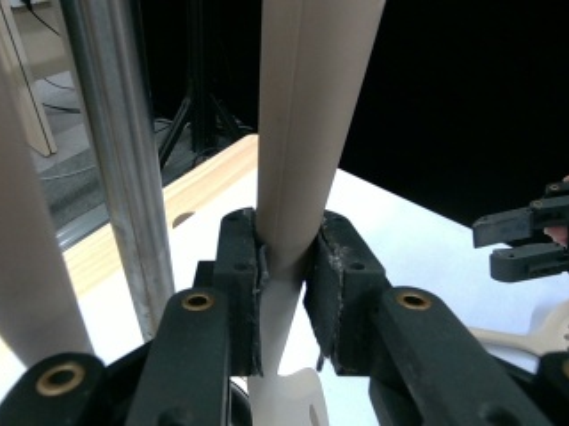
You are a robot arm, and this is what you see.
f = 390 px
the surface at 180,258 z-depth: 0.44m
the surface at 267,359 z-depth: 0.13m
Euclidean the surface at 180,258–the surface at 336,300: 0.39m
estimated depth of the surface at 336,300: 0.08m
